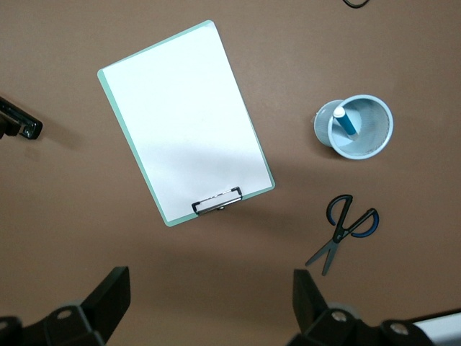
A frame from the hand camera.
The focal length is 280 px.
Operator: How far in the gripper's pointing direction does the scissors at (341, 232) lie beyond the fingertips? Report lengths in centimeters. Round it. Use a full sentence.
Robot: Along the gripper's pointing direction, the scissors at (341, 232) lies ahead of the fingertips by 34 centimetres.
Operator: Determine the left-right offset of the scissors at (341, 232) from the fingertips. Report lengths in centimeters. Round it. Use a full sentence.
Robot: To line the gripper up with the scissors at (341, 232), it needs to move 22 centimetres to the right.
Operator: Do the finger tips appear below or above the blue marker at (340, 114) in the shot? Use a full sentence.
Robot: The finger tips appear below the blue marker at (340, 114) in the shot.
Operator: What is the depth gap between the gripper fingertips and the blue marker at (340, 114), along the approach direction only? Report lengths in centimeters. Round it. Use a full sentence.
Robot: Projected onto the approach axis, the distance from the fingertips to the blue marker at (340, 114) comes to 22 centimetres.
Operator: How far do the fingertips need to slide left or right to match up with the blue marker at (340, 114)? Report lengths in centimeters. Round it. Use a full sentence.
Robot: The TCP must translate sideways to align with the blue marker at (340, 114), by 16 centimetres to the right.
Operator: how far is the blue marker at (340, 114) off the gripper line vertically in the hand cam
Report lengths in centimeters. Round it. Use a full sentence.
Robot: Looking through the wrist camera, the vertical separation between the gripper's forward line and the blue marker at (340, 114) is 11 centimetres up.
